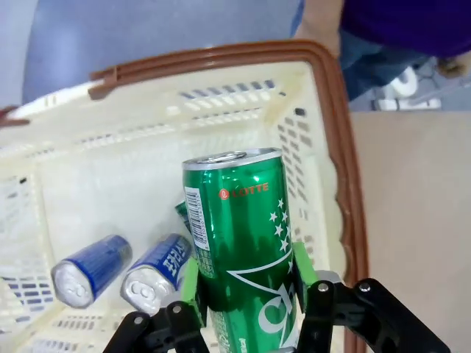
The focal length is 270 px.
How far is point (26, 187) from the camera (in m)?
0.31
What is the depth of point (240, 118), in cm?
32.9
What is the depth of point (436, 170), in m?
0.36
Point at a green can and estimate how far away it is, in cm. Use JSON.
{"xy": [246, 243], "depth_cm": 10.6}
